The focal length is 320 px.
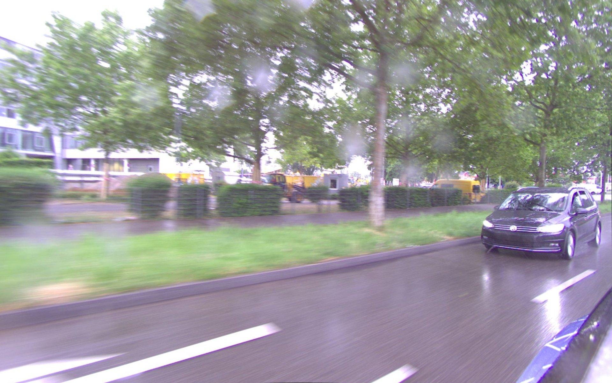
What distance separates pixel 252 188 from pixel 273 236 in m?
7.47

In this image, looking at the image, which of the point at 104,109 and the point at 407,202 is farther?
the point at 407,202

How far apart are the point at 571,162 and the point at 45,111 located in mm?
53990

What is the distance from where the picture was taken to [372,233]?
9280 mm

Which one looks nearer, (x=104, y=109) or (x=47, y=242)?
(x=47, y=242)

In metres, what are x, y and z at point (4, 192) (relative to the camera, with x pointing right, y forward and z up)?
(-9.73, 10.34, -0.14)

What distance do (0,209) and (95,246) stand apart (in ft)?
22.9

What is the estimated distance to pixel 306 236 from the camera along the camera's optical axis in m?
7.98

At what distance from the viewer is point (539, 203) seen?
905 centimetres

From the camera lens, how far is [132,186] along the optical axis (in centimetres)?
1276

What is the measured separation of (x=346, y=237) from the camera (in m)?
8.23

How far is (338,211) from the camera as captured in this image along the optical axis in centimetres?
1835

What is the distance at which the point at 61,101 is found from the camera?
72.9 feet

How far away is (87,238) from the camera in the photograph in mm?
7956

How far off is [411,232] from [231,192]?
28.4 ft

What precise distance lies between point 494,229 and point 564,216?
55.2 inches

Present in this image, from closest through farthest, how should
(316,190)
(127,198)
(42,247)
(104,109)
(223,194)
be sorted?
(42,247), (127,198), (223,194), (316,190), (104,109)

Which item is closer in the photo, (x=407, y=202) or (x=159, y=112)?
(x=159, y=112)

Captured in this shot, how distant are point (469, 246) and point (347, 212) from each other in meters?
10.00

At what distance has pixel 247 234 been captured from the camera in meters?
9.53

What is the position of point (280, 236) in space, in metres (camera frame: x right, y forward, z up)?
(-0.56, 8.36, -1.22)

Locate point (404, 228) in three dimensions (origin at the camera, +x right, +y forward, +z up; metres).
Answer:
(3.29, 10.19, -1.27)

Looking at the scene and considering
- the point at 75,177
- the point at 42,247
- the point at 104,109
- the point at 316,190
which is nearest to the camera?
the point at 42,247
